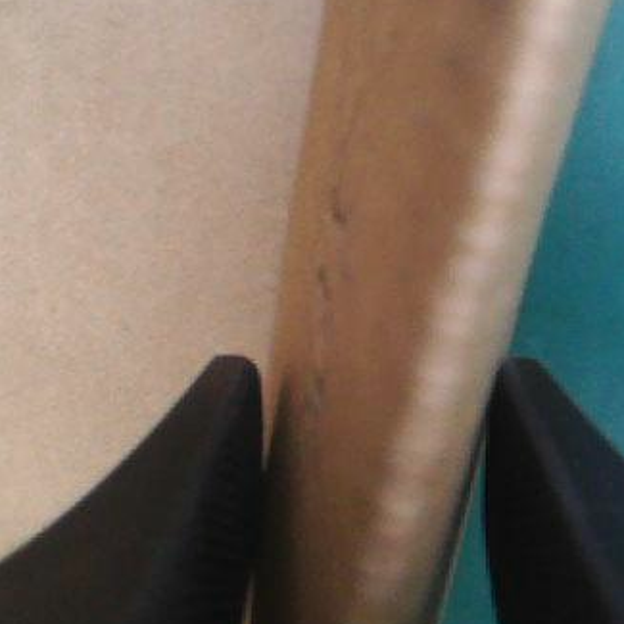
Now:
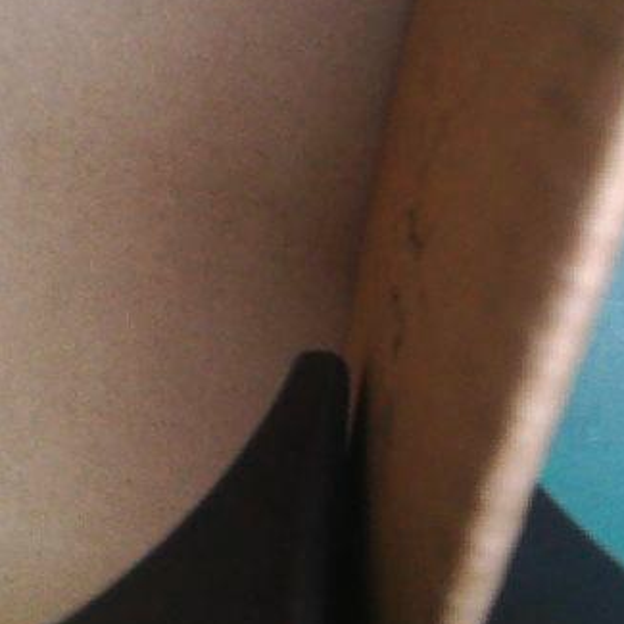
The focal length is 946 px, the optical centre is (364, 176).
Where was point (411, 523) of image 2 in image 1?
on the gripper
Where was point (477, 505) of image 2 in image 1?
on the gripper
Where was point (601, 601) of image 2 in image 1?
on the gripper
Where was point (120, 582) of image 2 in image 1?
on the gripper
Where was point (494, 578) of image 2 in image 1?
on the gripper
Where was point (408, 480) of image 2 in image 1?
on the gripper
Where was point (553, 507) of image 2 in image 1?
on the gripper
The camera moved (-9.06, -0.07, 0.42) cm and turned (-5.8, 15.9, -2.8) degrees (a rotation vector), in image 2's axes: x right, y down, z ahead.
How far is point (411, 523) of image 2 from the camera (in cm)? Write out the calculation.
Same point in image 1: it moves with the camera, so can't triangulate
Estimated depth ≈ 7.3 cm
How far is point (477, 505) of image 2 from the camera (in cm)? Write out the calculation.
Same point in image 1: it moves with the camera, so can't triangulate
Estimated depth ≈ 5.9 cm
